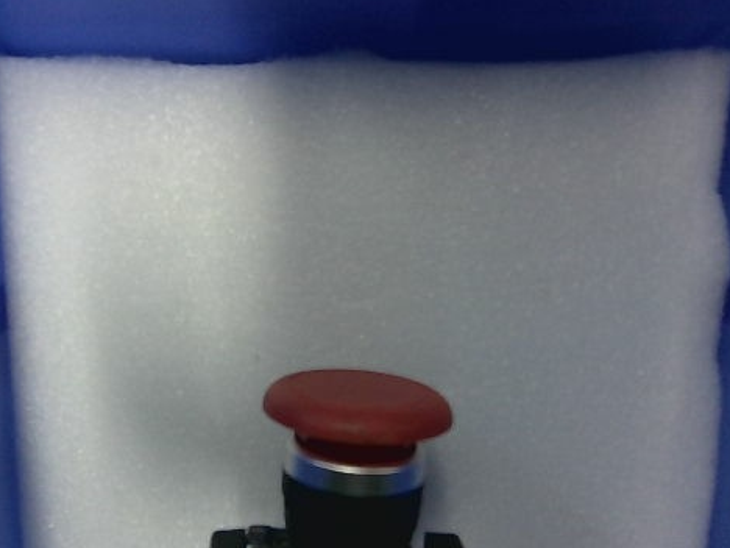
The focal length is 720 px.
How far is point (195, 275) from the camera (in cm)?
17.5
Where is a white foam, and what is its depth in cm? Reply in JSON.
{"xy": [495, 233], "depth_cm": 17.3}
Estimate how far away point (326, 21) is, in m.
0.159
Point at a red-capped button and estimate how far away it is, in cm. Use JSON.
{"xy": [342, 408], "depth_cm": 13.5}
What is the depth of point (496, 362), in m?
0.177
